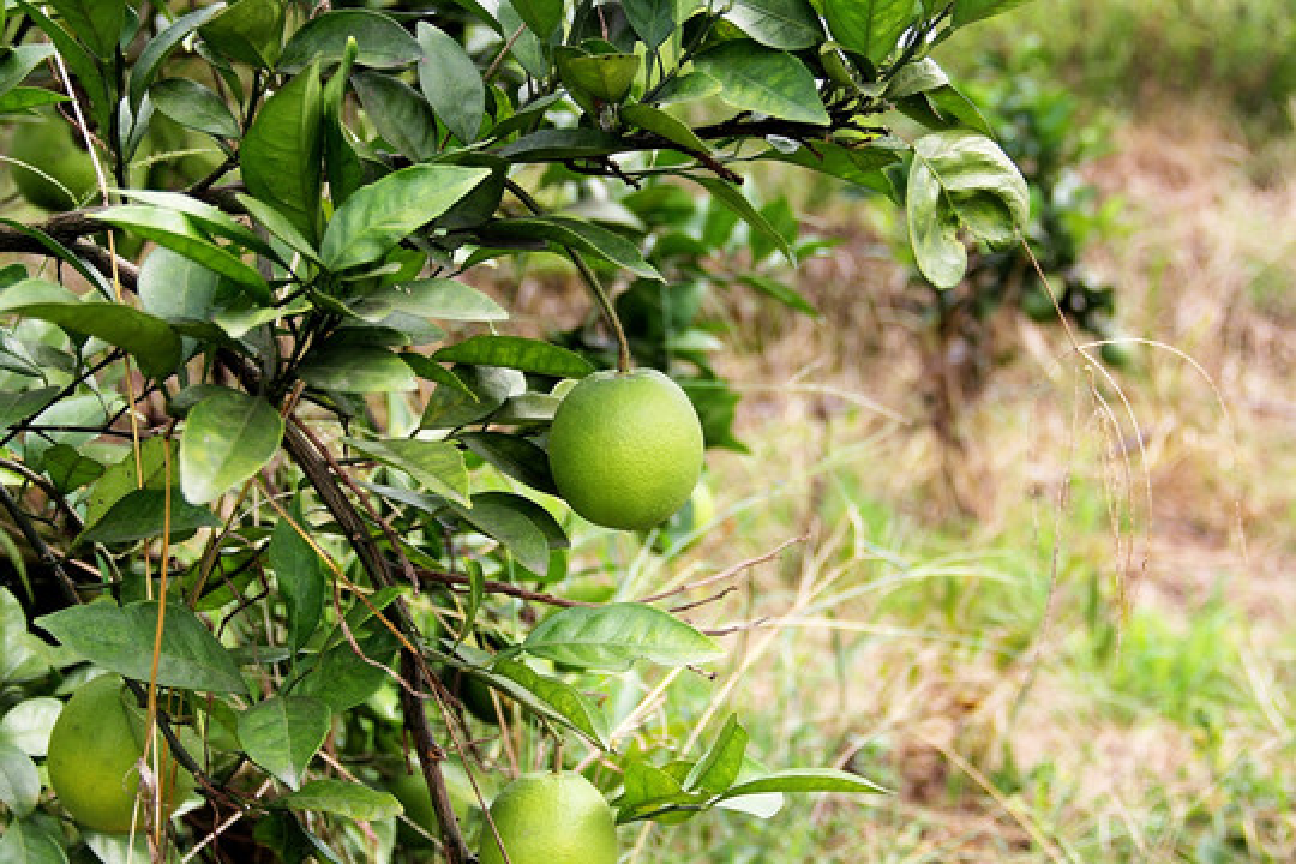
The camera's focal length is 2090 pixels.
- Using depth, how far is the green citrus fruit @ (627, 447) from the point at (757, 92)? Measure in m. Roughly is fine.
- ~0.16 m
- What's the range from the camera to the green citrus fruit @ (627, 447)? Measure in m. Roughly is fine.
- ~0.89 m
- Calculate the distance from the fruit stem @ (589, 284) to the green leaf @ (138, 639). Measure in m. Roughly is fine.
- ~0.25 m
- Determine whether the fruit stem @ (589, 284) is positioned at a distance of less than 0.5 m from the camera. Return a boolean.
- false
